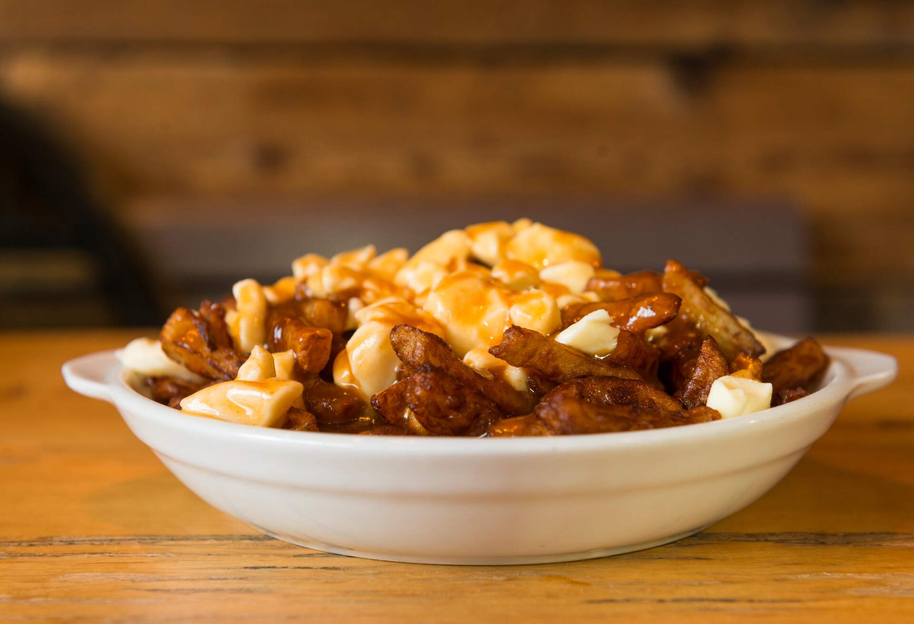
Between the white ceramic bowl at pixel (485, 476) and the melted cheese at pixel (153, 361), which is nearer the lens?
The white ceramic bowl
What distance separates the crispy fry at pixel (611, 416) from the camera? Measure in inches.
14.8 inches
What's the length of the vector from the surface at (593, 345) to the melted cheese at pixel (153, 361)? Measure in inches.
6.4 inches
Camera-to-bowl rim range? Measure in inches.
14.4 inches
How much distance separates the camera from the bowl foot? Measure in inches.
15.3 inches
